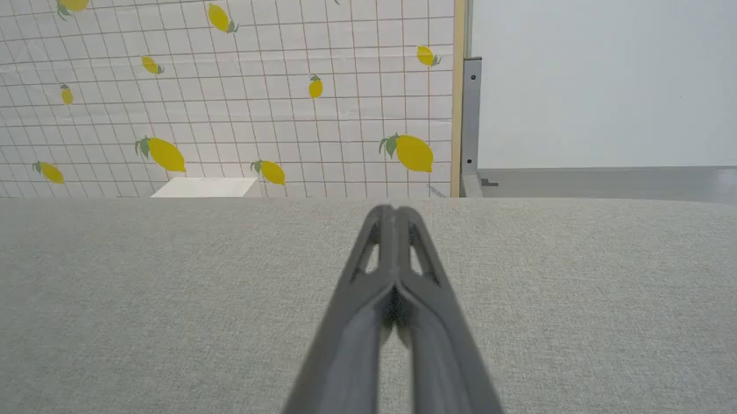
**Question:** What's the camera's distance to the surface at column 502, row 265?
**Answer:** approx. 13.4 inches

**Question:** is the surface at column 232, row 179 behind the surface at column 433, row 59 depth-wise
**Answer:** yes

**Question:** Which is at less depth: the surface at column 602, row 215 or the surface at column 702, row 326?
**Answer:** the surface at column 702, row 326

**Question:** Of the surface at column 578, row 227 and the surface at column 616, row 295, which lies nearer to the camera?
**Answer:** the surface at column 616, row 295

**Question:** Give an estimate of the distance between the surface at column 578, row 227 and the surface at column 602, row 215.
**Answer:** approx. 1.6 inches

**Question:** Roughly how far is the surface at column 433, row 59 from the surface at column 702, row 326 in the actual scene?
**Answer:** approx. 27.1 inches

